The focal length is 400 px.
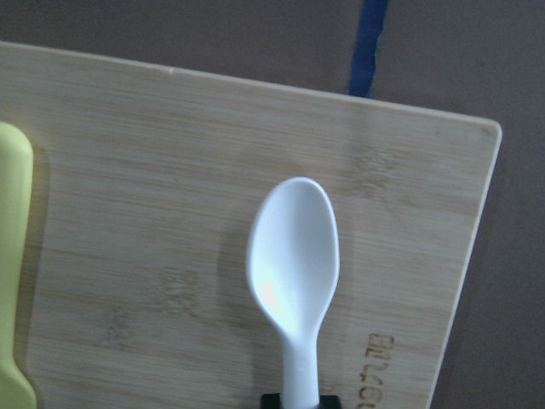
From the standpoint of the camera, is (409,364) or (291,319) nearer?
(291,319)

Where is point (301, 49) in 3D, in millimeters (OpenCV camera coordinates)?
(11, -58, 146)

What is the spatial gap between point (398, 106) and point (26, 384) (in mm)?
182

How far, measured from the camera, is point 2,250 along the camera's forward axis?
147 millimetres

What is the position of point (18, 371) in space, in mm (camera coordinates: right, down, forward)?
(-103, 67, 160)

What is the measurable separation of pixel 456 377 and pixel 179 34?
0.17 metres

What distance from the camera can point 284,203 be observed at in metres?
0.14

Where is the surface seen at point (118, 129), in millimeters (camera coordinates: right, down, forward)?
(-56, -28, 145)

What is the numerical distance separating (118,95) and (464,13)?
0.419 ft

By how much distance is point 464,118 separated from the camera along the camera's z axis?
141mm

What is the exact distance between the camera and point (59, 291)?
156 mm

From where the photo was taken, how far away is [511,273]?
157 millimetres

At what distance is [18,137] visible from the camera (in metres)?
0.14

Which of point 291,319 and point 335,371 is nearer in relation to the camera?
point 291,319

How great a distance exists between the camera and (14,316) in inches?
6.10

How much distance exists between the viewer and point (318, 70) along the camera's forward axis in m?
0.15

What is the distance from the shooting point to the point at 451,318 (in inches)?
6.09

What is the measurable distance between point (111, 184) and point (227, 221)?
45 mm

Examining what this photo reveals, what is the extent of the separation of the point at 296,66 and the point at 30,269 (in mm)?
129
